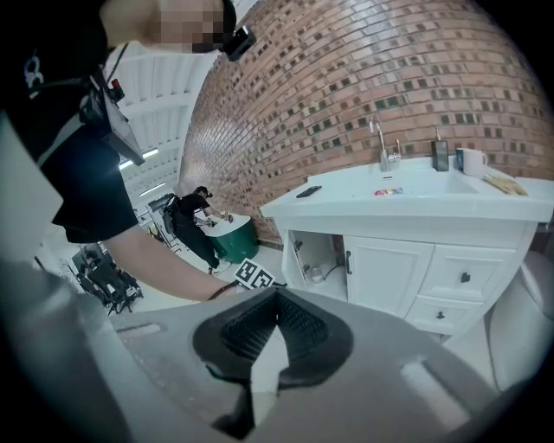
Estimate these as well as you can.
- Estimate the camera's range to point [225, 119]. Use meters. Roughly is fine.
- 1.2 metres.
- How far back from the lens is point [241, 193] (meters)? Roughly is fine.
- 1.7 metres.
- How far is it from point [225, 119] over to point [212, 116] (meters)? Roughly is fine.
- 0.3 metres.
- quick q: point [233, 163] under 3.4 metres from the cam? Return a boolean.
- True
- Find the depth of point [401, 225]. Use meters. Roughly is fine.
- 0.3 metres.
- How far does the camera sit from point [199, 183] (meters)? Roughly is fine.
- 2.8 metres.
